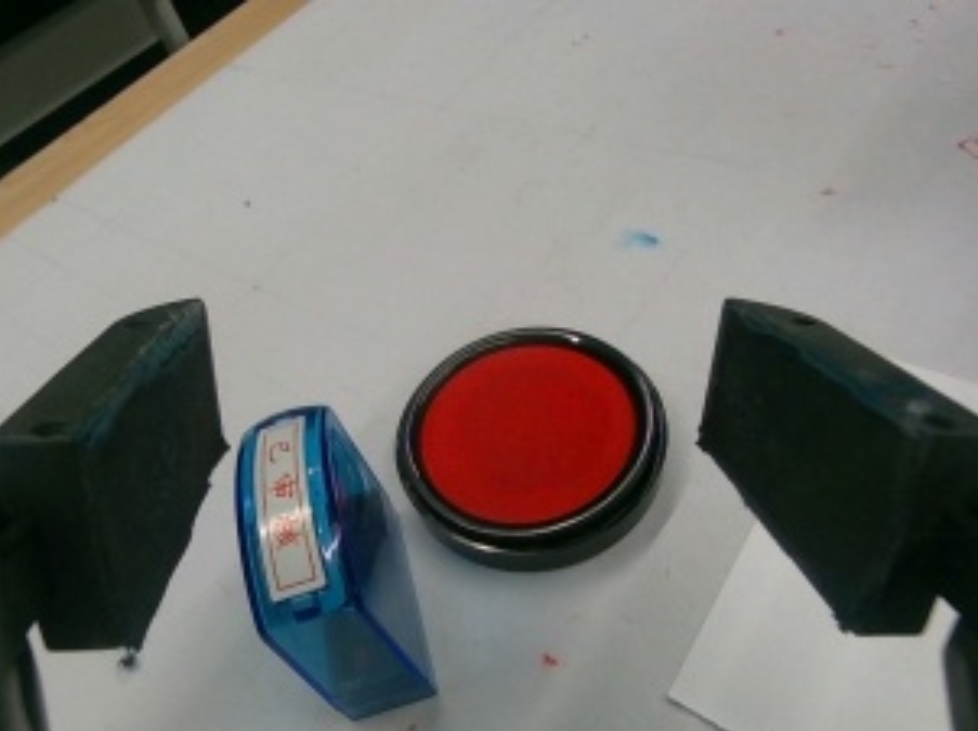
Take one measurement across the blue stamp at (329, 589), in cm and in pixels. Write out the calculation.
Actual size ≈ 6.9 cm
Edge pixels: (286, 414), (362, 717)
Apparent size = √((362 - 286)² + (717 - 414)²) = 312 px
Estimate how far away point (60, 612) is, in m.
0.077
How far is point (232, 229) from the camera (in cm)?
28.9
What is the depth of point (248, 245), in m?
0.280
